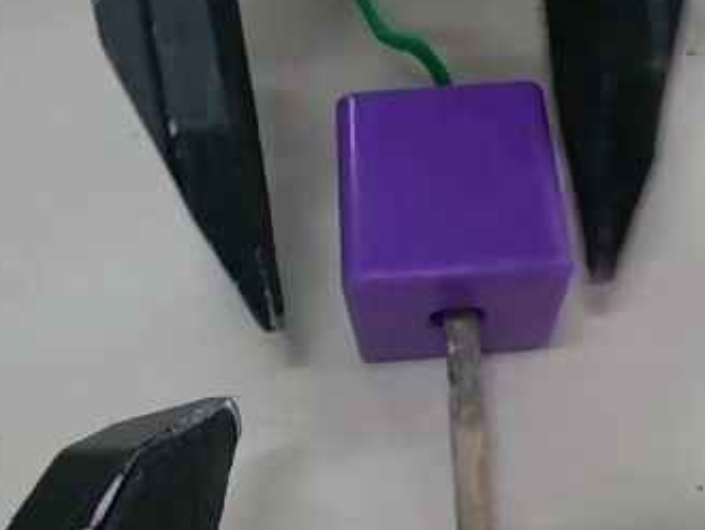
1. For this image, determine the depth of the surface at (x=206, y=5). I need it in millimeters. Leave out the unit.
107
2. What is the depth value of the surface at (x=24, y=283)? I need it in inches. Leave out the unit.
5.4
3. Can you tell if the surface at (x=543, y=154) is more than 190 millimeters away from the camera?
no
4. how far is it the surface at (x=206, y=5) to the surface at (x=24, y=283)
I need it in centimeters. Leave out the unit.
5.7
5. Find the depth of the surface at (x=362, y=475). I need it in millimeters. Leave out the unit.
117
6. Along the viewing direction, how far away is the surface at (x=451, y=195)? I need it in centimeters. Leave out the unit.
10.7
